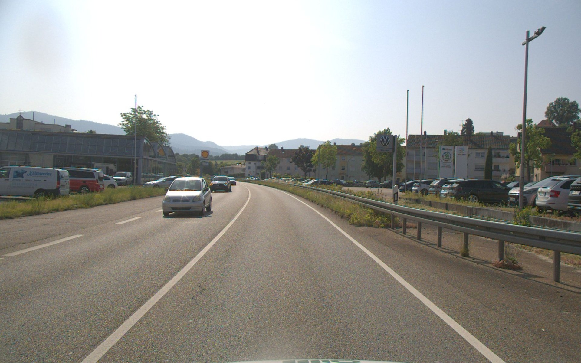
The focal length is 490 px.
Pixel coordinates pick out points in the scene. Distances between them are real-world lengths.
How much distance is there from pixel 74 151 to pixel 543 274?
70325 mm

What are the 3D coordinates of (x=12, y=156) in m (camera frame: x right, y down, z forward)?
(-39.59, -2.91, 68.42)

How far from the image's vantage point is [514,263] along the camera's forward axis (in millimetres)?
9174

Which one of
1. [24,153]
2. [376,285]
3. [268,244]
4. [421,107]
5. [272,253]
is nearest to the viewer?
[376,285]

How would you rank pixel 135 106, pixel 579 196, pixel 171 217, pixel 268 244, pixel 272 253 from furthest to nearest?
pixel 135 106
pixel 171 217
pixel 579 196
pixel 268 244
pixel 272 253

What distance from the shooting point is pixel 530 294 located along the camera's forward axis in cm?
676

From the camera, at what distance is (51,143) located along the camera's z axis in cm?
6879

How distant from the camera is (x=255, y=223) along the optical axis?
16.9m

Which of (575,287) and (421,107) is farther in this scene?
(421,107)

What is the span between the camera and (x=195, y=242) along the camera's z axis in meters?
11.7

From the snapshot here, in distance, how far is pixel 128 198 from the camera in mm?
32846

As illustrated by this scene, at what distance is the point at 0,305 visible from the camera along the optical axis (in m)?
5.82

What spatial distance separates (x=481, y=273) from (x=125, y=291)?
5728 millimetres

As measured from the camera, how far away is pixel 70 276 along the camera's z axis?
25.3ft

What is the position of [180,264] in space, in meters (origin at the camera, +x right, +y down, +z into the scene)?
(-2.05, 1.46, 8.74)

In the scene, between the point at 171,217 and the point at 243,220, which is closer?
the point at 243,220

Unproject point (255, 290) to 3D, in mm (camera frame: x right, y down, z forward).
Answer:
(-543, 1466, 6689)

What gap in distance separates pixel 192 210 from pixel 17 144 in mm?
59837

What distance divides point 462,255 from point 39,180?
25093 mm

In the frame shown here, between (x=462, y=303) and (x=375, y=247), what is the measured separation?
493 cm

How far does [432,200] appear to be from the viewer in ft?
93.5

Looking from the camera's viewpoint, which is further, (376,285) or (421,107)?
(421,107)

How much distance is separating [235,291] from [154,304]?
3.78ft
